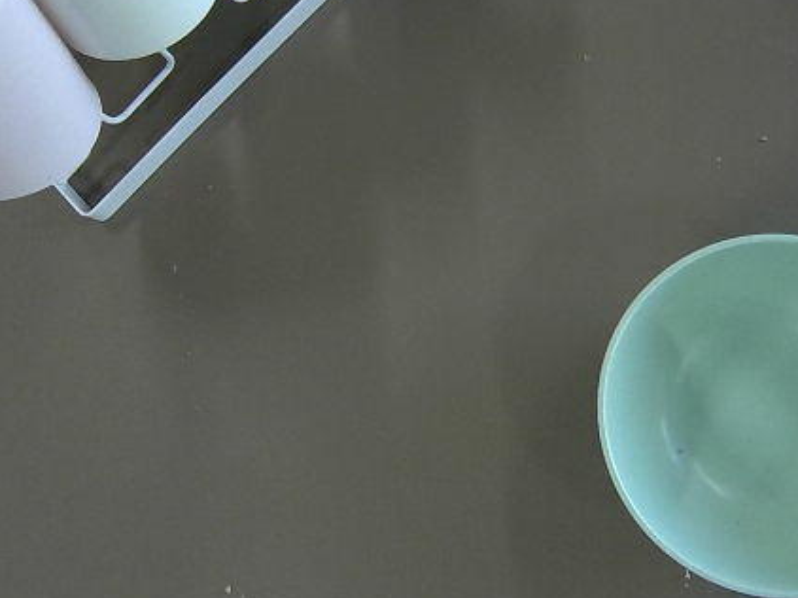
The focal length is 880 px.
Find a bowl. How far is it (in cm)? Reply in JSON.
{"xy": [783, 396], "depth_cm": 37.9}
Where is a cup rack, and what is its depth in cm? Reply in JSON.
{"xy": [161, 95], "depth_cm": 44.0}
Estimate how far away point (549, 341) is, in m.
0.400
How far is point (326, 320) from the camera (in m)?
0.415
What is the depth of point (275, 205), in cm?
42.7
